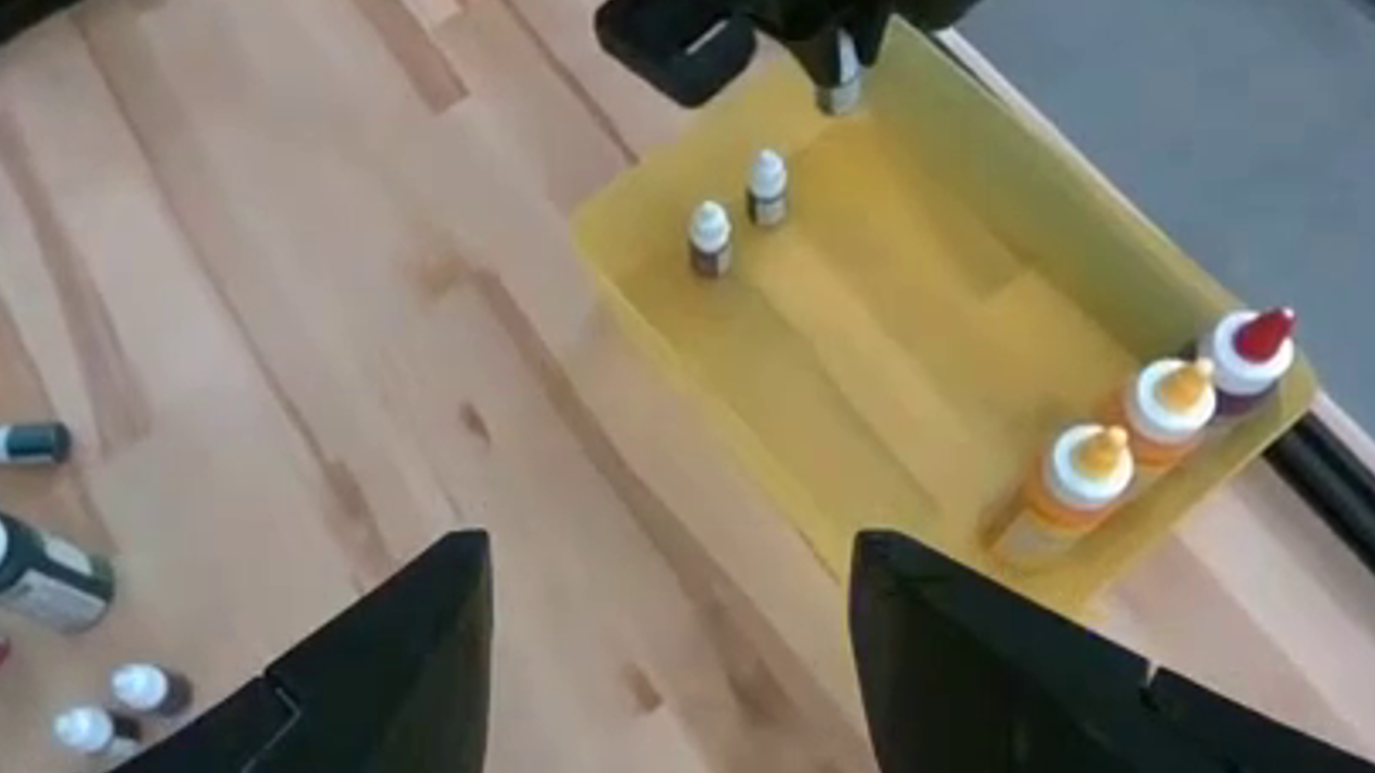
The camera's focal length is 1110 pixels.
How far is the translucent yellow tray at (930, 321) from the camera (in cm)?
49.2
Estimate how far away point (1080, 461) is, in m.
0.38
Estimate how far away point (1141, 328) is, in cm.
48.9
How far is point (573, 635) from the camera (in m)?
0.48
